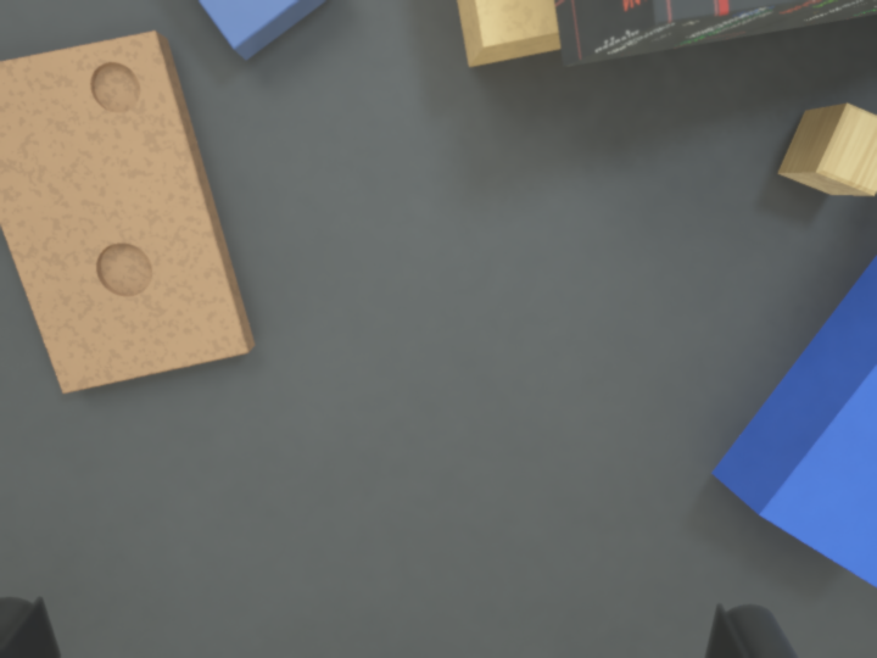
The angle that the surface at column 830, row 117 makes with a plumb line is 0°.
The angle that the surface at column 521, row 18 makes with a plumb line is 90°.
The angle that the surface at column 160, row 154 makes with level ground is 0°.
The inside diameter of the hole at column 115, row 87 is 1.6 cm.
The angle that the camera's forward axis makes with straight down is 14°.
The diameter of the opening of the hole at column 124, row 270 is 1.9 cm.
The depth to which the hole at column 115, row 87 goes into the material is 0.3 cm.
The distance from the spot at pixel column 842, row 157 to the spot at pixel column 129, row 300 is 26.3 cm.
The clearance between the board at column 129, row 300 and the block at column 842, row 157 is 21.7 cm.
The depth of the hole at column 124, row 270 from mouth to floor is 0.4 cm.
